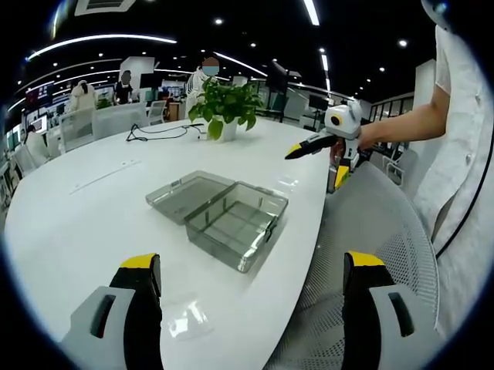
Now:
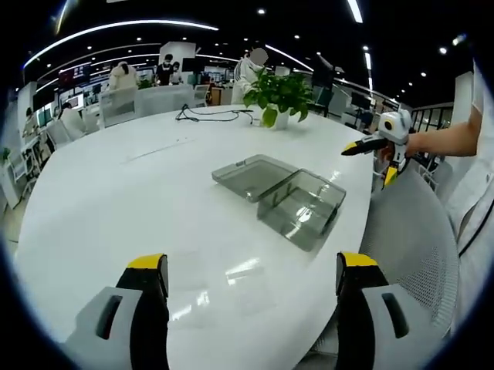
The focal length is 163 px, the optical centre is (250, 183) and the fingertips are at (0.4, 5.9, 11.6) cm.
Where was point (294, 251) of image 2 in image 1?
[229, 273]
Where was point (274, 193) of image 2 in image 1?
[204, 212]
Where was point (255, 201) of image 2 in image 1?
[182, 224]
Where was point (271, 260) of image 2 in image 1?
[203, 286]
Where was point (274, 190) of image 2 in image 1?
[204, 209]
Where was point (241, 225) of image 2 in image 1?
[174, 250]
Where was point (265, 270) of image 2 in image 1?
[197, 296]
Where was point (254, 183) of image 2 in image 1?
[187, 203]
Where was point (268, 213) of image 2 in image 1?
[198, 235]
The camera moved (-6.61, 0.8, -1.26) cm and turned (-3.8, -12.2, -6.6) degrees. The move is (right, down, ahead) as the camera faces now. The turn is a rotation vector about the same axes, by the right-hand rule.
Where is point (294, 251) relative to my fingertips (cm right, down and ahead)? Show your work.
Match in image 1: (229, 273)
Lens distortion: too large to triangulate
Depth by eye ≈ 22.5 cm
Right of the camera ≈ 6.7 cm
Down from the camera ≈ 10.3 cm
From the fingertips = (right, down, depth) - fingertips = (6.7, 10.3, 22.5) - (0.4, 5.9, 11.6) = (6.3, 4.4, 10.9) cm
Between the fingers? no
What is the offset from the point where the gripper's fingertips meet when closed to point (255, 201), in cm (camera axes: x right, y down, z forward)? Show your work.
Match in image 1: (182, 224)
Lens distortion: too large to triangulate
Depth by eye ≈ 26.0 cm
Right of the camera = (x - centre x) * depth / focal length = (255 - 250) * 26.0 / 163 = 0.8 cm
Down from the camera = (y - centre y) * depth / focal length = (201 - 183) * 26.0 / 163 = 2.9 cm
From the fingertips = (right, down, depth) - fingertips = (0.8, 2.9, 26.0) - (0.4, 5.9, 11.6) = (0.4, -3.0, 14.4) cm
Between the fingers? no
